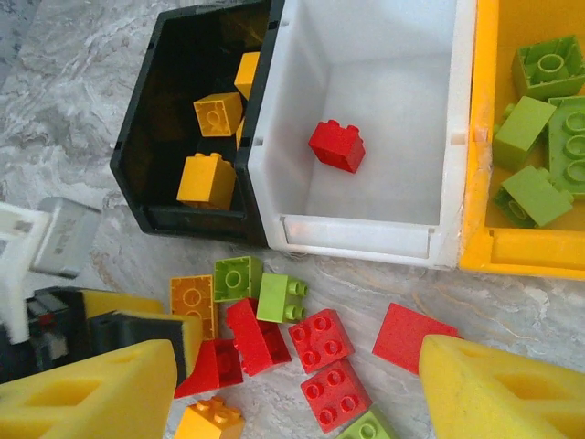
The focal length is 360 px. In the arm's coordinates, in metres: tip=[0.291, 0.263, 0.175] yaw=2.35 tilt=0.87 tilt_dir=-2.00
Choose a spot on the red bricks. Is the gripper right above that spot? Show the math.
Red bricks: at (319, 340)
Where the gripper would land: (384, 352)
Gap right in the image ~ -0.042 m
Gap up in the image ~ 0.008 m
Image right, in the arm's axes = (cos(yaw), sin(yaw)) = (cos(2.35), sin(2.35)) = (-0.703, 0.711)
Image up, in the arm's axes = (-sin(yaw), cos(yaw)) = (-0.711, -0.703)
Move = gap right * image right + gap up * image up = -0.042 * (-0.703, 0.711) + 0.008 * (-0.711, -0.703) = (0.024, -0.035) m
Target = tip + move = (0.291, 0.263) + (0.024, -0.035) = (0.315, 0.228) m
Distance to move = sqrt(0.024**2 + (-0.035)**2) = 0.042 m
Lined up (within 0.02 m)? 0.042 >= 0.02, so no
